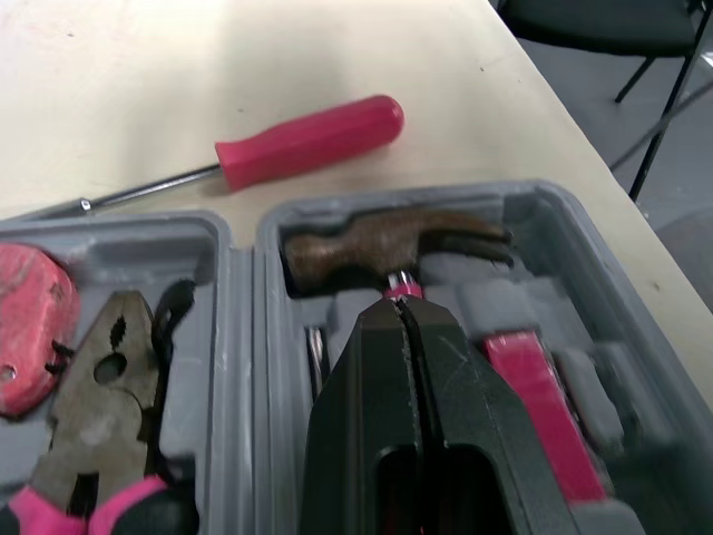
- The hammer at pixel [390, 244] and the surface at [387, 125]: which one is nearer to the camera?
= hammer at pixel [390, 244]
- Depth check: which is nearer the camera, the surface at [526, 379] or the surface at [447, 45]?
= surface at [526, 379]
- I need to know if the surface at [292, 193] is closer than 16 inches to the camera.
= yes
